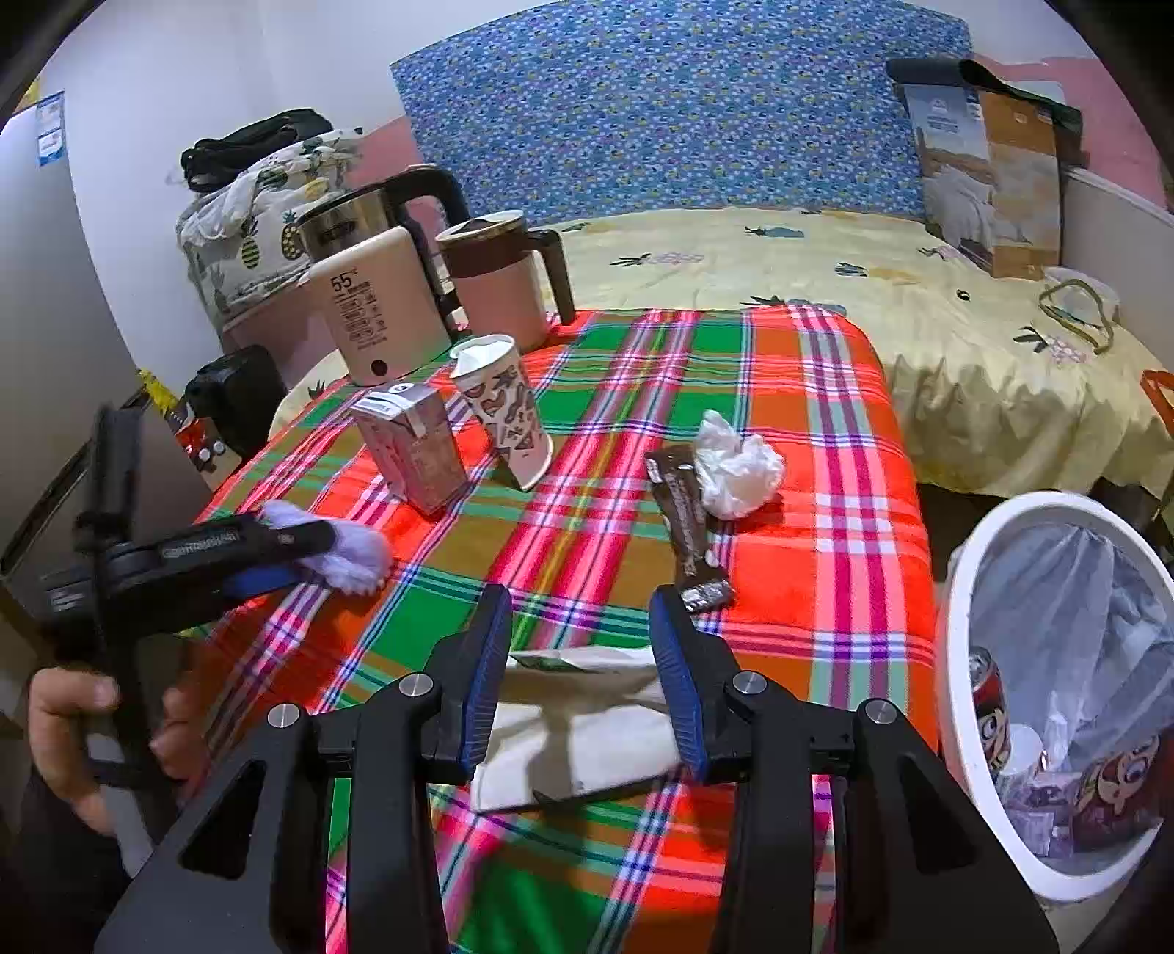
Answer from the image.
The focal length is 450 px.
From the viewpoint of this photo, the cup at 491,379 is 238 millimeters away.
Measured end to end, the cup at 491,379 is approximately 97 millimeters.
